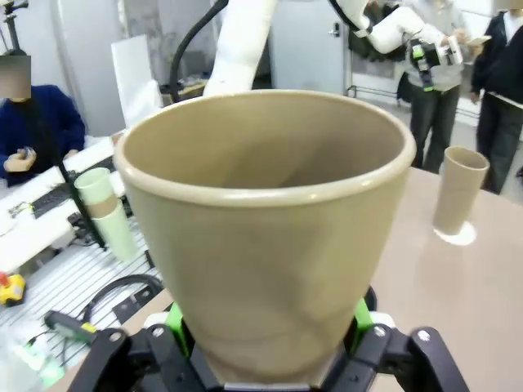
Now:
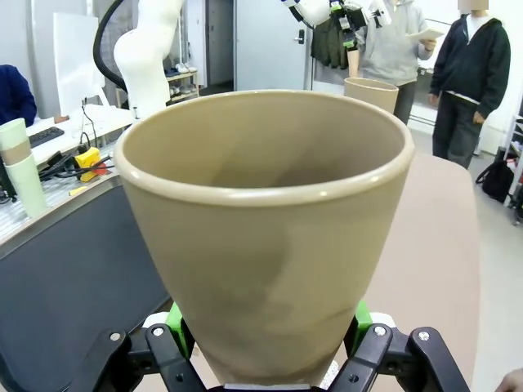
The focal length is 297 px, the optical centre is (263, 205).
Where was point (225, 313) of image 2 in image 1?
on the gripper
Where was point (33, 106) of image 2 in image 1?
[81, 125]
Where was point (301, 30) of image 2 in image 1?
[336, 23]
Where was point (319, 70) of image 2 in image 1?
[357, 63]
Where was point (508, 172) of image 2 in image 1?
out of view
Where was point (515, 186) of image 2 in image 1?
out of view
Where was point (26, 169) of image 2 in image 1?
[116, 220]
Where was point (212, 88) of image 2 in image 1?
hidden
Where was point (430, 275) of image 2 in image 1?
[502, 327]
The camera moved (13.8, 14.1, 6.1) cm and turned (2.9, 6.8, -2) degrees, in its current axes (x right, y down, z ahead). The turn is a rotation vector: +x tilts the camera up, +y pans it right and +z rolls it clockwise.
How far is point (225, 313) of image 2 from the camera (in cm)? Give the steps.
Same point in image 1: it moves with the camera, so can't triangulate
Depth ≈ 7.2 cm
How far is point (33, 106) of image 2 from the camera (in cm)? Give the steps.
Same point in image 1: (81, 125)
Lens distortion: too large to triangulate
Depth ≈ 127.8 cm
